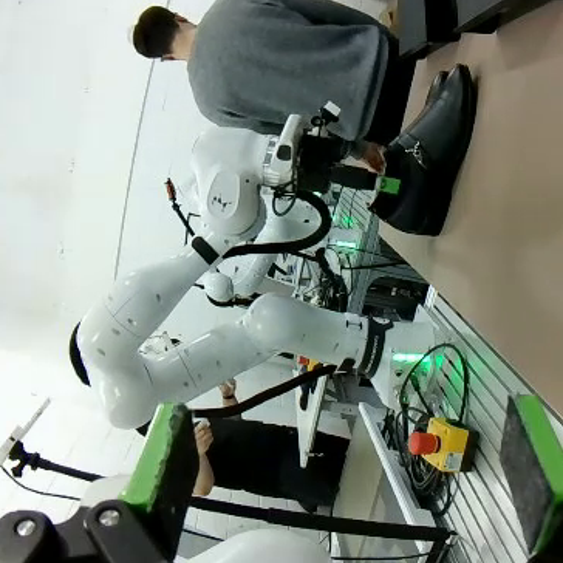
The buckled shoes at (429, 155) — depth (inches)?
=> 31.8 inches
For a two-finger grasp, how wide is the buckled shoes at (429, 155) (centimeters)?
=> 10.7 centimeters
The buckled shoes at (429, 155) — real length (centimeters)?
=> 26.9 centimeters
